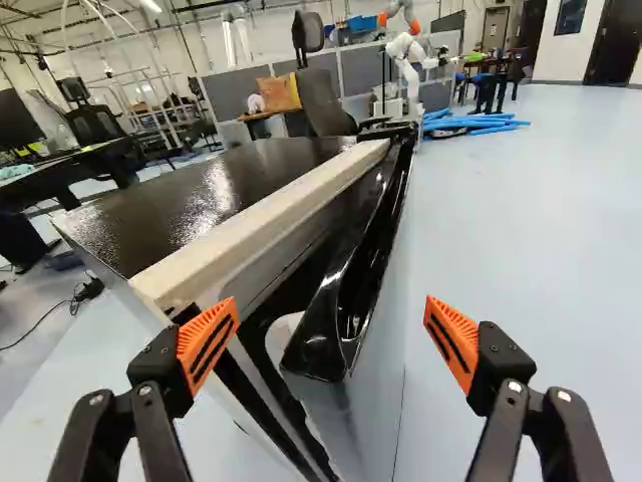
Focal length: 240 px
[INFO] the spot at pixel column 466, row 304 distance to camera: 107 cm.
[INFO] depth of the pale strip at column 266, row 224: 23 cm.
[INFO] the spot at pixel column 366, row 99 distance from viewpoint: 343 cm.
